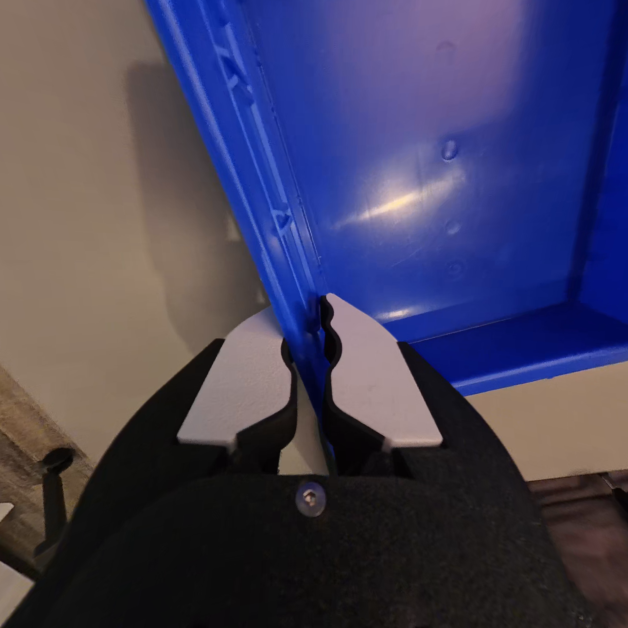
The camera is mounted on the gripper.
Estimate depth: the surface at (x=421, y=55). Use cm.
Its depth is about 13.6 centimeters.
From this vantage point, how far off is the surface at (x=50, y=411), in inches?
9.7 inches.
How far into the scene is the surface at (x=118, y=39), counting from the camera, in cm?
Somewhere near 13.2 centimeters.
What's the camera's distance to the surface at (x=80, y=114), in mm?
I'd say 145 millimeters.
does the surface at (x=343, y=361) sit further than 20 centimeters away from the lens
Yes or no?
no
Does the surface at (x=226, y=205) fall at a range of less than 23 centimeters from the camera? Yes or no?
yes
